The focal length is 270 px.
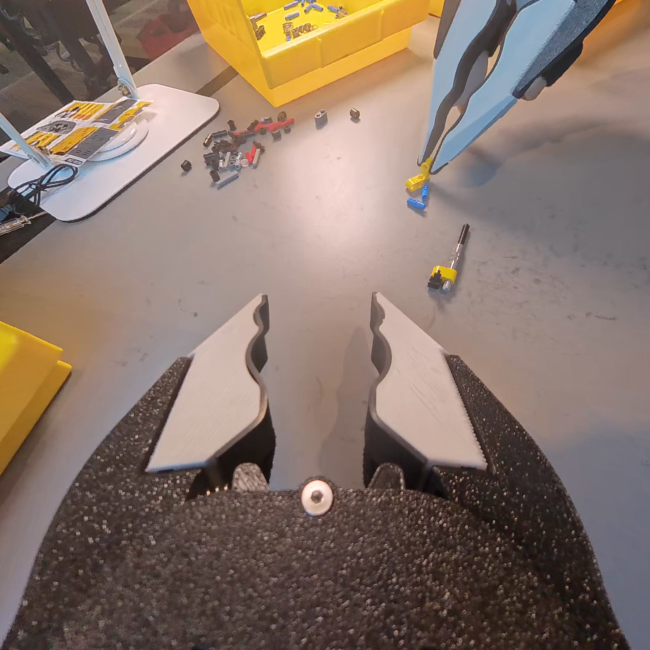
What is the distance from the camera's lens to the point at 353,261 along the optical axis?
0.678ft

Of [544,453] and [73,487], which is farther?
[544,453]

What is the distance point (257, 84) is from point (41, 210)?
0.894 ft

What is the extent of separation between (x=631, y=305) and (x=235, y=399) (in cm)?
23.0

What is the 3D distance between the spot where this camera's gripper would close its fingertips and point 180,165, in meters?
0.26

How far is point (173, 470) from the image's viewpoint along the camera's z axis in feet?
0.20

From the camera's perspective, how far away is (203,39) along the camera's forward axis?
1.434 ft

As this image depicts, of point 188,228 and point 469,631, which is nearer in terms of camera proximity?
point 469,631

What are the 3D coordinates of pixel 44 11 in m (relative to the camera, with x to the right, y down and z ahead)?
(-1.180, -1.321, 1.148)

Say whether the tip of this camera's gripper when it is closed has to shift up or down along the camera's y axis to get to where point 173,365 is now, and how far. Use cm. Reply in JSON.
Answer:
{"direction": "down", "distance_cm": 2.8}

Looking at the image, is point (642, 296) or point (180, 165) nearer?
point (642, 296)

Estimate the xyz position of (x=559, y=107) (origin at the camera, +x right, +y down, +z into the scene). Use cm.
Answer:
(21.6, -20.1, 25.2)

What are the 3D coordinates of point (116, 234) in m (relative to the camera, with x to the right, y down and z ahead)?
(-0.195, -0.085, 0.256)

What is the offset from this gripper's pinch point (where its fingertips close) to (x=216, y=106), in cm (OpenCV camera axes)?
(-13.1, -24.8, 17.6)

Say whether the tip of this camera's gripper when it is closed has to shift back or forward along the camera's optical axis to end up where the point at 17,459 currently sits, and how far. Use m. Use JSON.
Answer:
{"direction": "forward", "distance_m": 0.019}

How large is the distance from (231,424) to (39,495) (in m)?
0.19

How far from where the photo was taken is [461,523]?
49 mm

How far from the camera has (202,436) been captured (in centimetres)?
6.7

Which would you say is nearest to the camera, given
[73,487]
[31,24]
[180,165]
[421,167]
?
[73,487]

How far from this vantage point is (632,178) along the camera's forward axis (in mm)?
205

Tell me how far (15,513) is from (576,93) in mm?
539

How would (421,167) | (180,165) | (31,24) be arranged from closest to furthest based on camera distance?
(421,167) < (180,165) < (31,24)

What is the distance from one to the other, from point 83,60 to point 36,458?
2.10 m

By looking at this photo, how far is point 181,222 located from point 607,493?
340 millimetres

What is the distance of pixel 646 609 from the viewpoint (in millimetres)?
110

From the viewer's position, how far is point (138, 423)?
70mm

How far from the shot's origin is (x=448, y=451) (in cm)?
6.5
